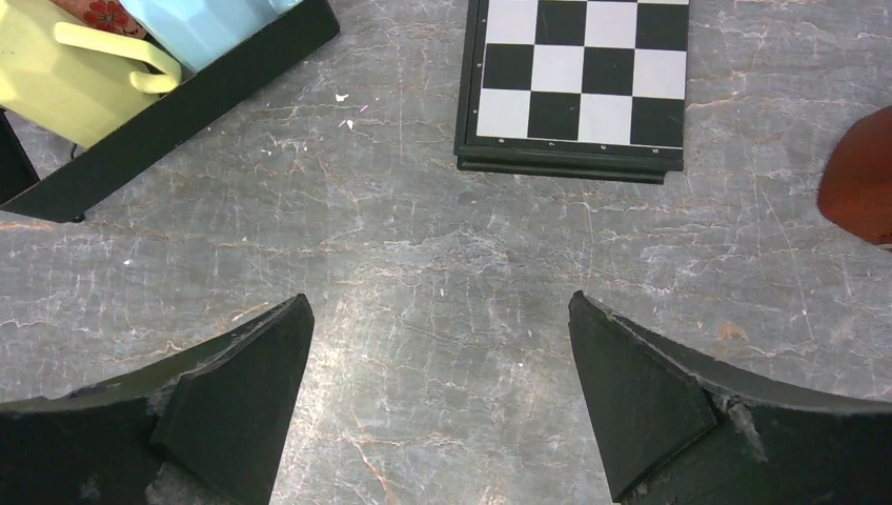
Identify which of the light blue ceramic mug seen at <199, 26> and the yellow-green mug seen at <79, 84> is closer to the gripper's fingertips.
The light blue ceramic mug

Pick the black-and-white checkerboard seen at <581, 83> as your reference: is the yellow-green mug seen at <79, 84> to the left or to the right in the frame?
Left

